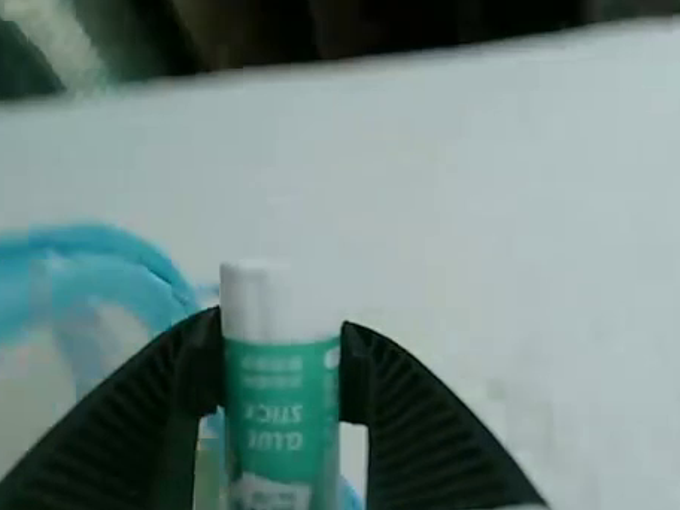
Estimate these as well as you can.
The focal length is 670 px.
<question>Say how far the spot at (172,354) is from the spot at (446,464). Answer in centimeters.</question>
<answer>Straight line: 5.2 cm.</answer>
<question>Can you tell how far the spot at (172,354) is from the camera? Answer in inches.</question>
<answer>Maybe 4.6 in.</answer>
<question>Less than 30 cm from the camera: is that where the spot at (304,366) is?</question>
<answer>yes</answer>
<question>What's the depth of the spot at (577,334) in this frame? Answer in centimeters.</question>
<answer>Depth: 34.3 cm.</answer>
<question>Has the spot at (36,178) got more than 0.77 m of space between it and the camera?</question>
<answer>no</answer>
